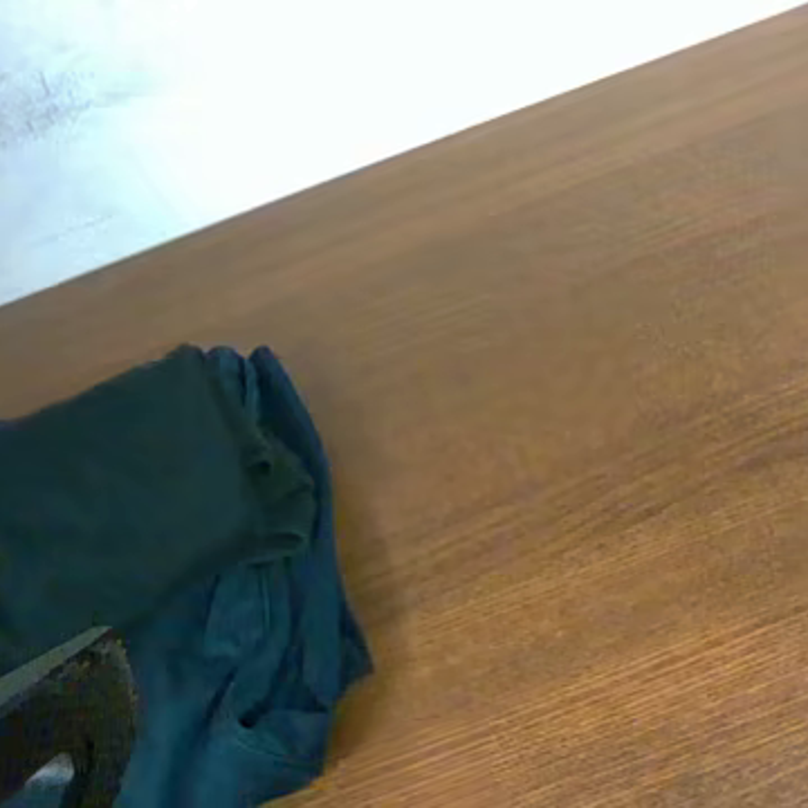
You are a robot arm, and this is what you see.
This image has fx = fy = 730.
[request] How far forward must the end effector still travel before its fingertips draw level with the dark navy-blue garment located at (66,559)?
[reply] 166 mm.
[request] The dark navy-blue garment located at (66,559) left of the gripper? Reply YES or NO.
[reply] YES.
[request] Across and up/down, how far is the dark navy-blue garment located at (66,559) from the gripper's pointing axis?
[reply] Left: 173 mm and down: 114 mm.
